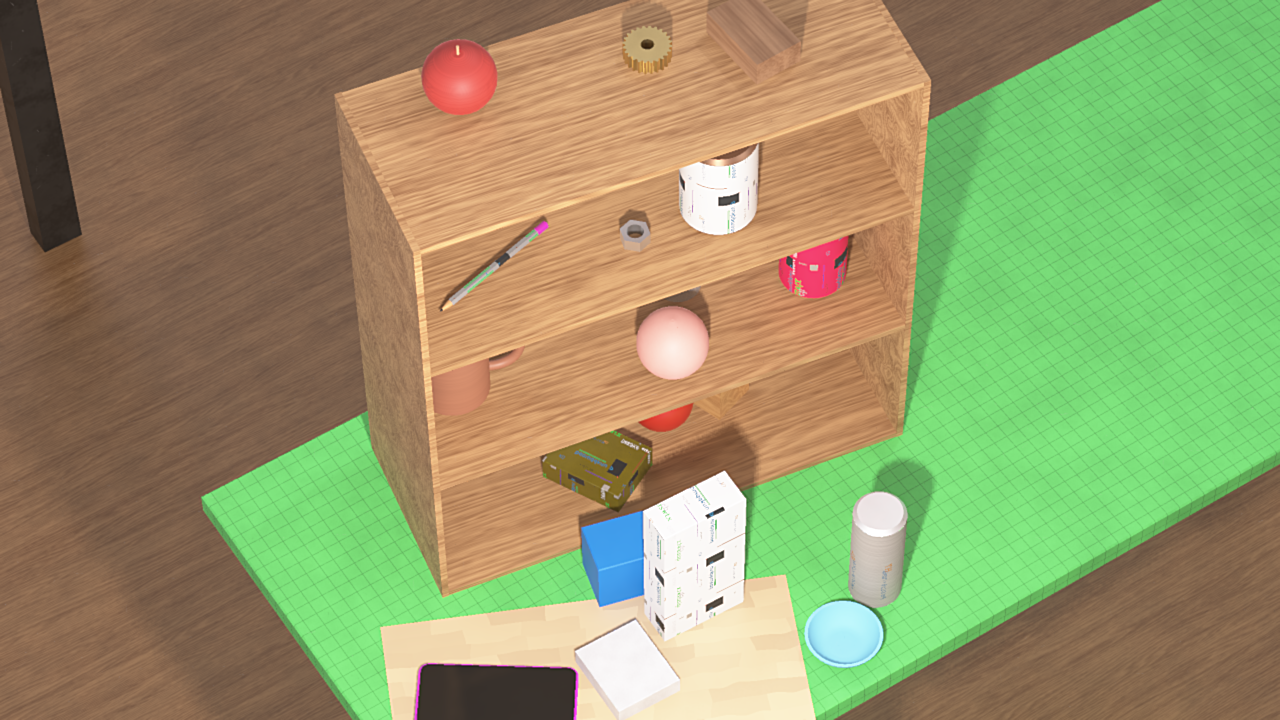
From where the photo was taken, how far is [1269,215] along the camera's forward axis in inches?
164.19

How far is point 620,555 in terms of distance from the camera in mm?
3830

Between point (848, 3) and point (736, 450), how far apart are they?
0.567m

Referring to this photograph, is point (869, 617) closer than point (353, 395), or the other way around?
point (869, 617)

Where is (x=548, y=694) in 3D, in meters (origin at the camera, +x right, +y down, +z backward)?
(-0.089, 0.326, -3.803)

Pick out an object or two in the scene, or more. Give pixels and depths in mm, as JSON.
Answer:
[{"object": "box", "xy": [600, 468], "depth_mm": 3932}, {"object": "block", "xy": [753, 38], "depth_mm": 3554}]

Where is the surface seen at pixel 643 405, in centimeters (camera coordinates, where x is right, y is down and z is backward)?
(0.3, 4.4, -379.1)

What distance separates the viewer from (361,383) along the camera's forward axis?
5.171 meters

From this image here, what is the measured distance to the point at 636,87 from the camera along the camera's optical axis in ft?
11.665

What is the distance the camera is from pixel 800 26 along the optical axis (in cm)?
359.9

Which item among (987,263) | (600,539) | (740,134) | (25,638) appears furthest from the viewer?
(25,638)

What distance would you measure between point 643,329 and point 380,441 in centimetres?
32.7

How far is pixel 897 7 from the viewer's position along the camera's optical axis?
556.6cm

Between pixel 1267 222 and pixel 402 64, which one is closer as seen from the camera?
pixel 1267 222

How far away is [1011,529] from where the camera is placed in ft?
12.889

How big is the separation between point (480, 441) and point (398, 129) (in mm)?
379

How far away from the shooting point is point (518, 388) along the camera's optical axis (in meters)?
3.804

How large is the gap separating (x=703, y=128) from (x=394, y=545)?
0.637 m
